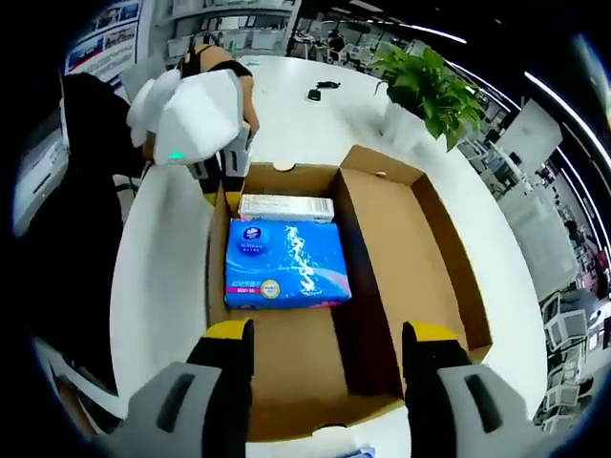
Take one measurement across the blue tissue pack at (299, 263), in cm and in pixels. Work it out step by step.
Actual size ≈ 13.0 cm
Endpoints: (225, 263), (345, 263)
Apparent size = 345 − 225 = 120 px
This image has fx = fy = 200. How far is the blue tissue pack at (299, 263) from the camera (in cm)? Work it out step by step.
Depth = focal length × actual size / apparent size = 200 × 13.0 / 120 = 21.7 cm
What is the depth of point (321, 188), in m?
0.280
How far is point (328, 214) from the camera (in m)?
0.245
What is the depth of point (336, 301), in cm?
21.0
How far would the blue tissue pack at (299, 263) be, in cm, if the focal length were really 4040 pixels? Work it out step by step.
Depth = focal length × actual size / apparent size = 4040 × 13.0 / 120 = 437.7 cm
